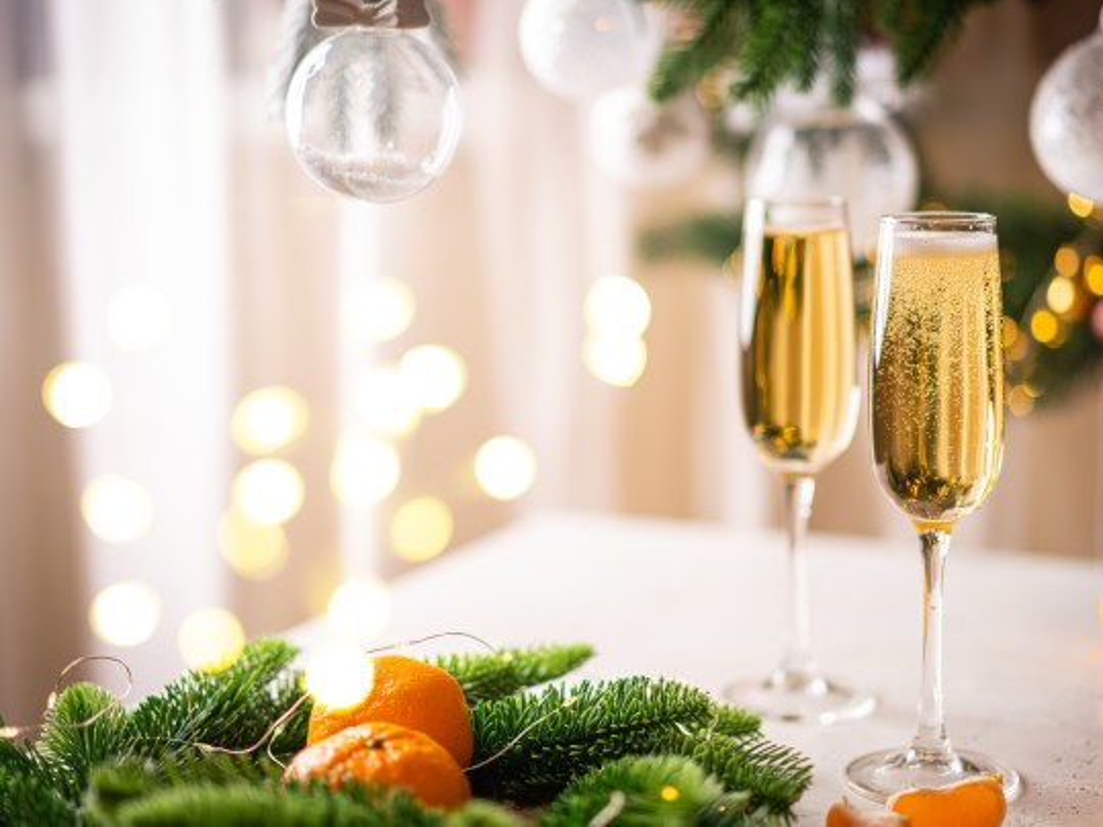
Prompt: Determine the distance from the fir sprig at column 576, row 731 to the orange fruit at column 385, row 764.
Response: around 9.6 cm

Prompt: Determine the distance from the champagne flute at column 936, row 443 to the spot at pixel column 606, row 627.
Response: around 31.2 cm

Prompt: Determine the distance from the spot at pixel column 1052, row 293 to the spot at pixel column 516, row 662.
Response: around 66.3 cm

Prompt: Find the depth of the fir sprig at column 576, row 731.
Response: around 84.2 cm

